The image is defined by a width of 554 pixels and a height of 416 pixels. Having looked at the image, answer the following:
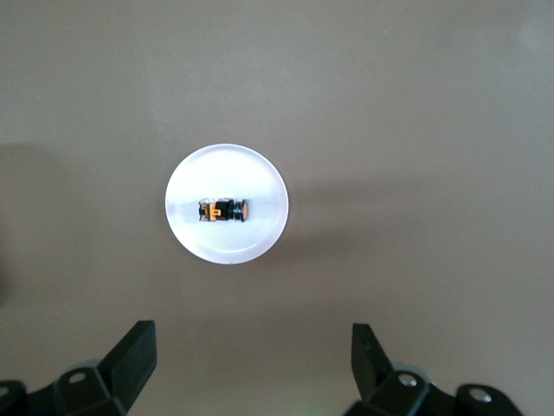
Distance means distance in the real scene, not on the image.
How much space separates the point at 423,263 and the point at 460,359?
205 millimetres

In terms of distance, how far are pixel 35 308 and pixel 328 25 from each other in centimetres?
64.4

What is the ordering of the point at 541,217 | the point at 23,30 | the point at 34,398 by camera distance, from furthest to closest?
the point at 541,217 > the point at 23,30 > the point at 34,398

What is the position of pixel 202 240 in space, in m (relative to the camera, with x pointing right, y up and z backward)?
(-0.121, -0.049, -0.532)

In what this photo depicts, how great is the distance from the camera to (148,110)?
0.491m

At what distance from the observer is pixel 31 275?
1.772ft

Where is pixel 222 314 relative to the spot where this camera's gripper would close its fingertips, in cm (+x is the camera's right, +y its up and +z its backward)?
(-8.4, -11.7, -40.2)

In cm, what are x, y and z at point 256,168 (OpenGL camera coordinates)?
(-3.4, 6.2, -51.0)

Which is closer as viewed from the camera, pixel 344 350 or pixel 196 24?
pixel 196 24

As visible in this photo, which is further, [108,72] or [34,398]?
[108,72]

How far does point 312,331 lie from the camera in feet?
1.893

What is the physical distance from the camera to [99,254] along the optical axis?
0.536 m

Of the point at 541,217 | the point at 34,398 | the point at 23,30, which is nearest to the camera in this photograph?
the point at 34,398

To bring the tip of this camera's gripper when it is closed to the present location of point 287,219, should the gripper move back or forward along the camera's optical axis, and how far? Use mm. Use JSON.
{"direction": "forward", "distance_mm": 369}

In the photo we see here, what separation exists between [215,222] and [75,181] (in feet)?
0.726

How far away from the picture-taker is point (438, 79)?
49.4 cm

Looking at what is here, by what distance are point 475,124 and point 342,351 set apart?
0.432 meters

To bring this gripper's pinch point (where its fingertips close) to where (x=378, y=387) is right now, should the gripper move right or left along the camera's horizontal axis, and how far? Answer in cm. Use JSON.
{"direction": "right", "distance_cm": 4.3}

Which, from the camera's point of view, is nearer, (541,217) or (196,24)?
(196,24)

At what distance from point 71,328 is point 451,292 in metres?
0.650

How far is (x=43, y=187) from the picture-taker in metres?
0.510

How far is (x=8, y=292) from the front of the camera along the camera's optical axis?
0.546 m

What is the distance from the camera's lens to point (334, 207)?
1.743 feet

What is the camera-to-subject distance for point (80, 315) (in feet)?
1.831

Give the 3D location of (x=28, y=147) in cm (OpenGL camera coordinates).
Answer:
(-37.4, 9.2, -49.6)

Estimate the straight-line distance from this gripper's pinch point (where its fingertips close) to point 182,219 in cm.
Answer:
38.6

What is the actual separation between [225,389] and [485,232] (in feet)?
1.717
